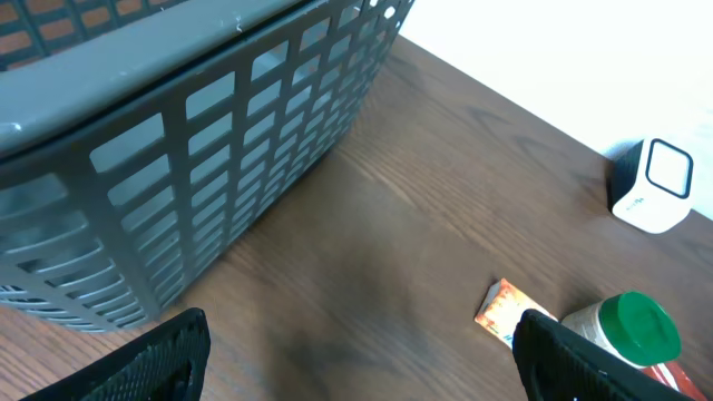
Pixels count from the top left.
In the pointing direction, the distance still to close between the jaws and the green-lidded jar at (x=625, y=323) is 18 cm.
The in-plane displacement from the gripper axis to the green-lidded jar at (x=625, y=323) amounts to 24 cm to the right and 17 cm down.
